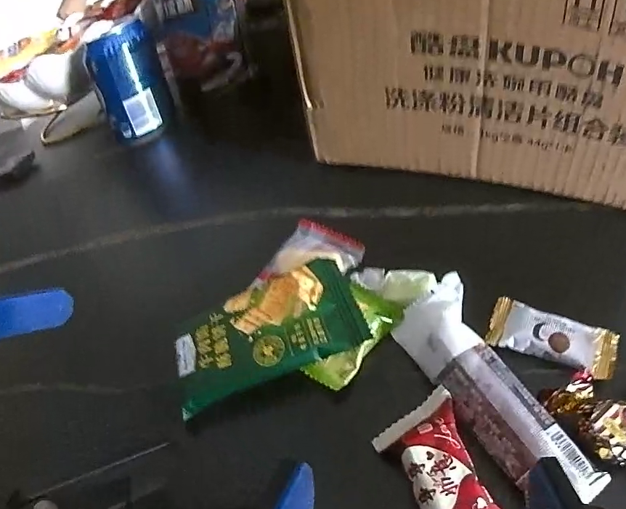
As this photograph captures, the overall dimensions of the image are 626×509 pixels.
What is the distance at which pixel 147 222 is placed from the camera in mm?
295

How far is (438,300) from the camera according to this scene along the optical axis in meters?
0.18

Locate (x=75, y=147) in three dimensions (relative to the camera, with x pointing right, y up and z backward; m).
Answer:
(-0.263, 0.125, -0.434)

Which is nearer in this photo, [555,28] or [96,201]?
[555,28]

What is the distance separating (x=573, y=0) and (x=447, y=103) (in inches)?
3.46

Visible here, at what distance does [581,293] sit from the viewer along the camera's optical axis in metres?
0.19

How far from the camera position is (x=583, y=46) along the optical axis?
164 mm

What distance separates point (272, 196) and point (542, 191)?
0.536ft

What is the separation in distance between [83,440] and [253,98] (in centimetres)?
30.8

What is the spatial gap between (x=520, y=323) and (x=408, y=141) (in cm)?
12.8

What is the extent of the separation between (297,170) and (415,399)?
0.581 ft

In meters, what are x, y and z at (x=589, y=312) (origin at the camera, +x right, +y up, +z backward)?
(0.127, -0.023, -0.178)

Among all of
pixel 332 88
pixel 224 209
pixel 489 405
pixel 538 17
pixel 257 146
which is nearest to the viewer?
pixel 489 405

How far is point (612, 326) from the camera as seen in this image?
0.17m

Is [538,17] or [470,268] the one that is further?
[470,268]

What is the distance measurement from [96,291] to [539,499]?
26.4 cm

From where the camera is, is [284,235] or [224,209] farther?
[224,209]

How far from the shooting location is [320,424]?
171mm

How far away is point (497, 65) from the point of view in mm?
193

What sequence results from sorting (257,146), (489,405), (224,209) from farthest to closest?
(257,146)
(224,209)
(489,405)

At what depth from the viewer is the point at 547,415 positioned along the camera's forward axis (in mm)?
137

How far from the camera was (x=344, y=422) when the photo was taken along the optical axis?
6.66 inches

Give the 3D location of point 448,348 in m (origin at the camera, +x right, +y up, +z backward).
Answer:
(0.052, -0.036, -0.165)
